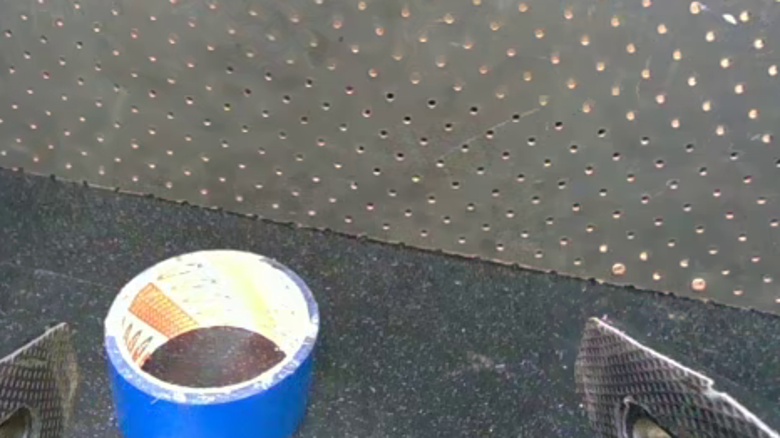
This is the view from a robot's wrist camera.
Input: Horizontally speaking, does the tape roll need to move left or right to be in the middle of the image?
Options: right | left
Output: right
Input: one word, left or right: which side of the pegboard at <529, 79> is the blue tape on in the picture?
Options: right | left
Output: left
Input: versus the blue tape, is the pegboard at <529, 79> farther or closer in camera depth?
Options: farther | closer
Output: farther
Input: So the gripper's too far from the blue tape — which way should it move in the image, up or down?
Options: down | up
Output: down
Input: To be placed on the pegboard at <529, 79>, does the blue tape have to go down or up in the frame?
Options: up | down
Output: up
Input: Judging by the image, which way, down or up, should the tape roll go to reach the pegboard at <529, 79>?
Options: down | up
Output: up
